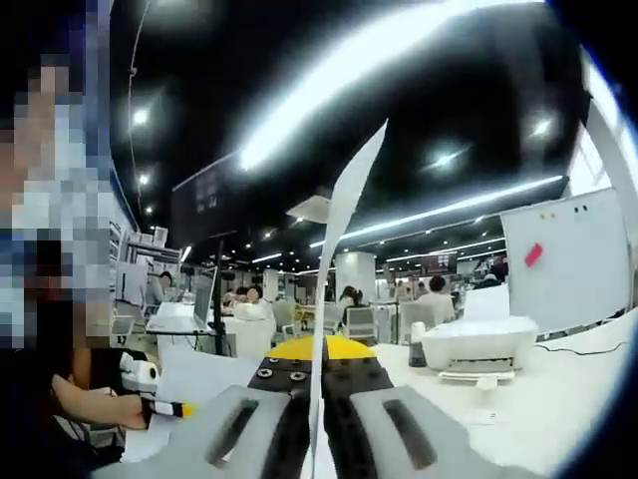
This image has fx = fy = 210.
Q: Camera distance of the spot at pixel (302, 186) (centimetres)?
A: 323 cm
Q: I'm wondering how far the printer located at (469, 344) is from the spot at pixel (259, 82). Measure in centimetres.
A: 235 cm
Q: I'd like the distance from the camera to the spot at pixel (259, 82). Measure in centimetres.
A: 150 cm
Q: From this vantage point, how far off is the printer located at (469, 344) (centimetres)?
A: 49 cm
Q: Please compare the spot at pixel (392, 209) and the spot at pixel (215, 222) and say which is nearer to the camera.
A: the spot at pixel (215, 222)
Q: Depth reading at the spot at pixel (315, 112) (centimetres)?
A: 196 cm
